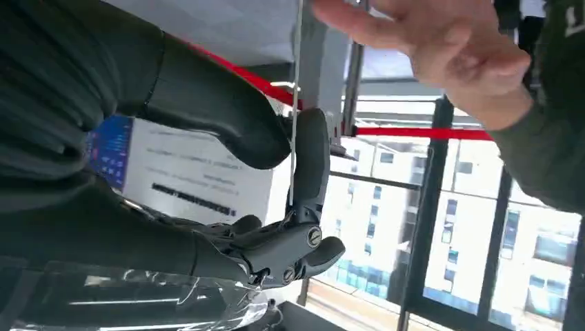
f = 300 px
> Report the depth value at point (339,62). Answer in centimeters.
138.8 centimeters
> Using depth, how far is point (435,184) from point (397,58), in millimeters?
1375 millimeters
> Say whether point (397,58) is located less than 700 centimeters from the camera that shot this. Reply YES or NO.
YES
